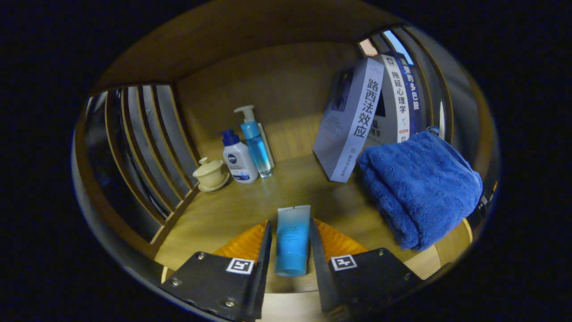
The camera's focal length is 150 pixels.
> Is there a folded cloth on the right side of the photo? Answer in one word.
Yes
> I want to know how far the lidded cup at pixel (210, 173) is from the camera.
Looks like 290mm.
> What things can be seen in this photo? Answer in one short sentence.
There are some books, a blue towel, two bottles, a small lidded cup, a blue tube and a gripper.
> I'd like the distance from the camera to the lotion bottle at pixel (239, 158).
285mm, roughly.
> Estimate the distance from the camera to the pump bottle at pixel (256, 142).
It's roughly 296mm from the lens.
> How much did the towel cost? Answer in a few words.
Can't tell from the photo.
